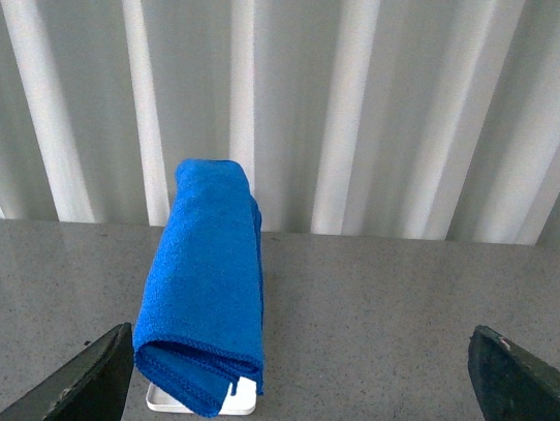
will need to grip the towel at (204, 280), how wide is it
A: 5.0 centimeters
B: 9.9 centimeters
B
Depth of the towel at (204, 280) from the viewer?
A: 21.0 centimeters
B: 32.4 centimeters
C: 50.1 centimeters
B
